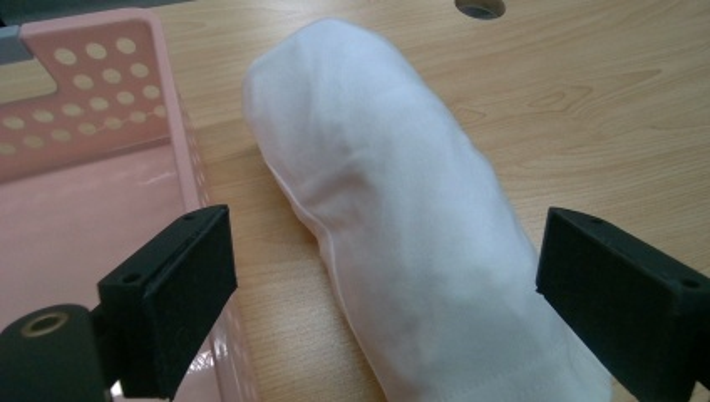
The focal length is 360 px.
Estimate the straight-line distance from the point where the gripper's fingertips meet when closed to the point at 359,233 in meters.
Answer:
0.039

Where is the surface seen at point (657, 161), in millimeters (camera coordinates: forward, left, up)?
(254, -213, 28)

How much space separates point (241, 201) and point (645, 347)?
0.679ft

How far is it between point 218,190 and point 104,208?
68 millimetres

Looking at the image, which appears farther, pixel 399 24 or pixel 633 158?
pixel 399 24

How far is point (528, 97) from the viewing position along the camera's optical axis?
0.934 ft

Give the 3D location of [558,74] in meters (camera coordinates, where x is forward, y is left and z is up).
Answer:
(0.301, -0.169, 0.106)

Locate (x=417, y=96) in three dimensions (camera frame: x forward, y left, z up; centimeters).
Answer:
(16.3, -2.8, 4.7)

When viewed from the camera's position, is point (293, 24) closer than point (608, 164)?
No

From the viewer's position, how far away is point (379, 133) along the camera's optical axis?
15.2 centimetres

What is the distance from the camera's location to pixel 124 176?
0.764 ft

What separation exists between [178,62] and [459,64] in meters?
0.233

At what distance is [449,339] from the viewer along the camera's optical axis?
113 millimetres

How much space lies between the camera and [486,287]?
0.372 ft

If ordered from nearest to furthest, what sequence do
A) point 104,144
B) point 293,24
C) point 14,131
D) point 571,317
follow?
point 571,317, point 14,131, point 104,144, point 293,24

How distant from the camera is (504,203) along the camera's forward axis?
0.136 meters

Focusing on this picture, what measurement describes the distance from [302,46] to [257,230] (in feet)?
0.353

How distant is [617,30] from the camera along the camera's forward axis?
33.5 centimetres

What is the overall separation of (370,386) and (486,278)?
9.7 cm

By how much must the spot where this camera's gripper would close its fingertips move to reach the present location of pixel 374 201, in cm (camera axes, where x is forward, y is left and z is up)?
(3.1, 0.2, 0.7)

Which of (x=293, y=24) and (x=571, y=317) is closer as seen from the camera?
(x=571, y=317)

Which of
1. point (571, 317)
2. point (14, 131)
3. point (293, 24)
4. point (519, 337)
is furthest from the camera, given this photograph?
point (293, 24)

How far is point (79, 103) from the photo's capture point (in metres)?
0.211

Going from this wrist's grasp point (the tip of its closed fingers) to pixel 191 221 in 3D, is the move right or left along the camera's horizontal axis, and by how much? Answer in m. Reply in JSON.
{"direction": "left", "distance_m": 0.048}

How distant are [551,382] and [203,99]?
0.275m

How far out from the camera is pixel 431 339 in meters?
0.116

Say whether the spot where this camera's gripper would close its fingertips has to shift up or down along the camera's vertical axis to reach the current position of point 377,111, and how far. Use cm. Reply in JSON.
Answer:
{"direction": "up", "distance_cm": 4.7}
